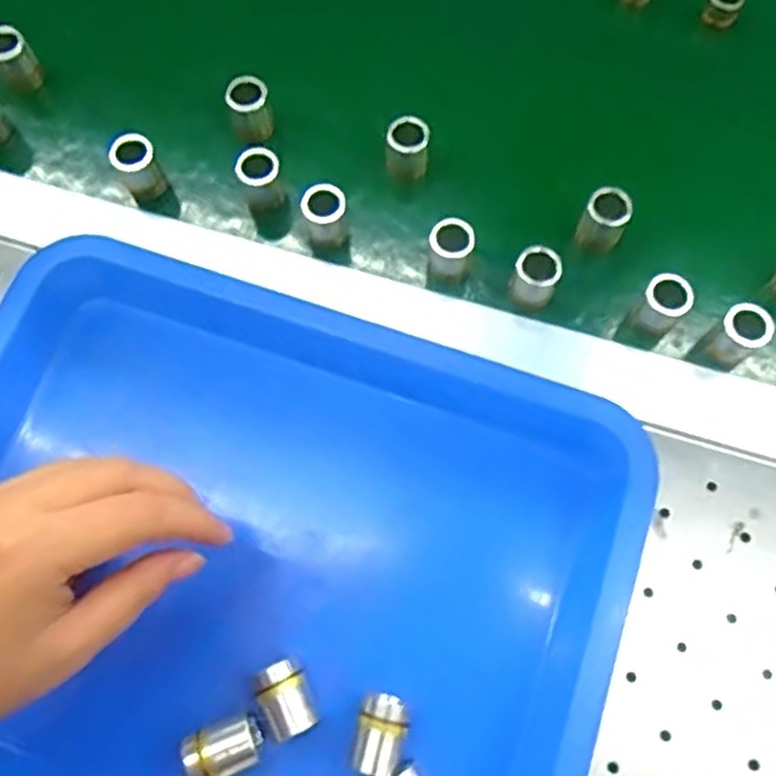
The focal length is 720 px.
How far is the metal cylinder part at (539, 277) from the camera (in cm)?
37.8
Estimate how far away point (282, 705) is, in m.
0.309
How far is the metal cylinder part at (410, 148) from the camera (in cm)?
41.3
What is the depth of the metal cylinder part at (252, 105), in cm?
41.6
